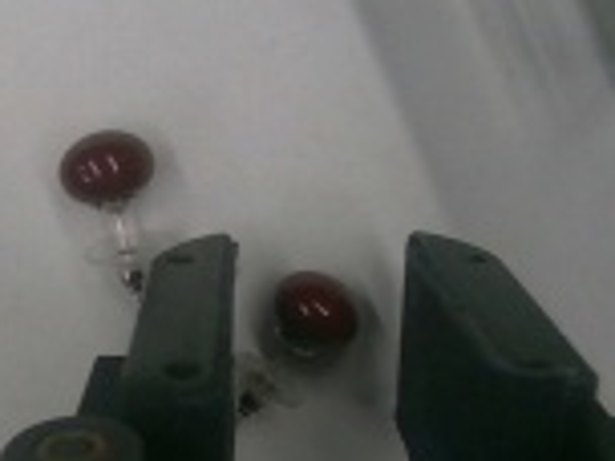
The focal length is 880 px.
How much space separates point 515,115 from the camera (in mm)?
117

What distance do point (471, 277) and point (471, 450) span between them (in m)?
0.017

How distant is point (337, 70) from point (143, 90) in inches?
0.99

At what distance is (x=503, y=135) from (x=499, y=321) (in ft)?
0.152

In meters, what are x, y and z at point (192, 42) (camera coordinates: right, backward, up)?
(-0.015, -0.113, 0.024)

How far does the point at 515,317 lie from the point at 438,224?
0.131 ft

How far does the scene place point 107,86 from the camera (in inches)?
4.42

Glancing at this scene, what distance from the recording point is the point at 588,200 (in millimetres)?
118

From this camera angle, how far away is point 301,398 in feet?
0.376

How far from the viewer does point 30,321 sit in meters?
0.111

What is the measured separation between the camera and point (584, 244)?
4.65 inches

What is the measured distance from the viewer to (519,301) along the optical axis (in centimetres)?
8.0

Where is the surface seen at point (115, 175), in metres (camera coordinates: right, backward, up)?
(-0.023, -0.103, 0.006)

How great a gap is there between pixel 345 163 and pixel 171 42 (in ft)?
0.090

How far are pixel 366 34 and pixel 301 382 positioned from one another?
0.046m

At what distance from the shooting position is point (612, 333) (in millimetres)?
119

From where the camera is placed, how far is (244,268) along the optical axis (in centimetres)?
11.4

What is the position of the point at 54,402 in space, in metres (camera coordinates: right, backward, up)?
(-0.033, -0.112, -0.022)
